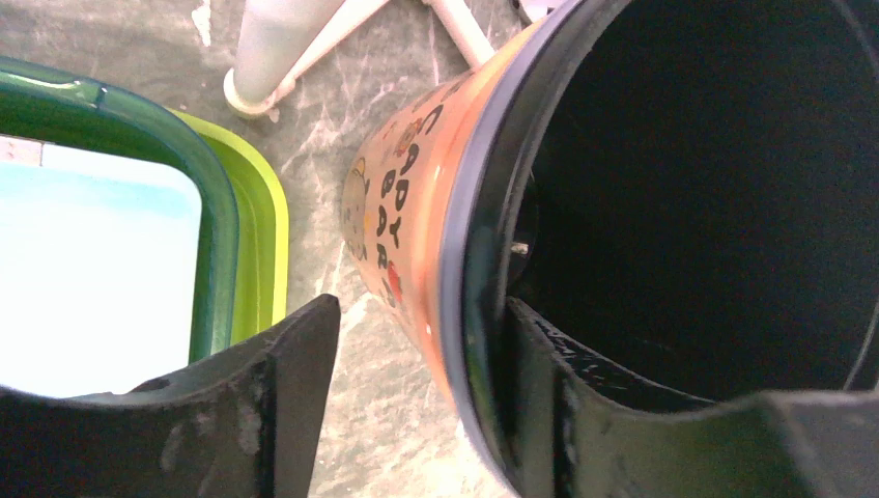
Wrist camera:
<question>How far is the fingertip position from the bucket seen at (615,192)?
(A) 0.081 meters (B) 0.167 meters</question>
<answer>B</answer>
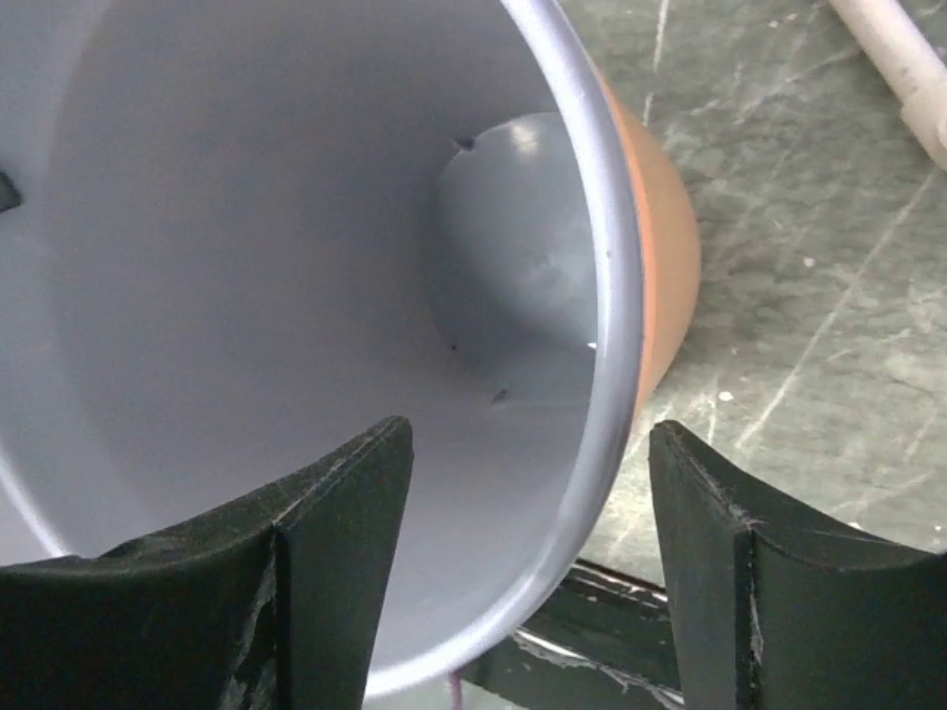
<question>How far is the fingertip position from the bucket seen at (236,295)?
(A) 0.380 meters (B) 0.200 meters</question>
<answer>B</answer>
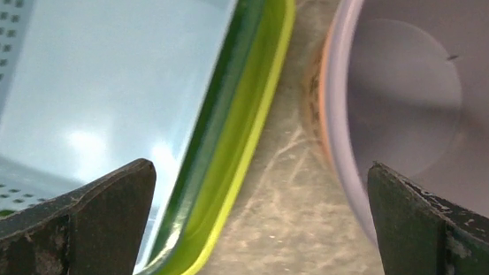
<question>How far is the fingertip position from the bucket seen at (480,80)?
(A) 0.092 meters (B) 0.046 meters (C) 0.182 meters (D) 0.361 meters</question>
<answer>D</answer>
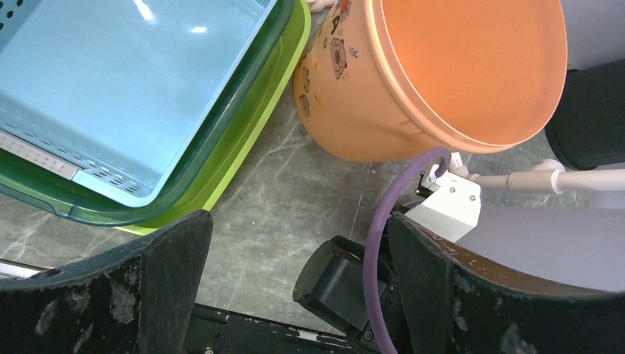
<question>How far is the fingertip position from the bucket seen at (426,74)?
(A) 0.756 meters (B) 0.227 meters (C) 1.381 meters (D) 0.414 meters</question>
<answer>D</answer>
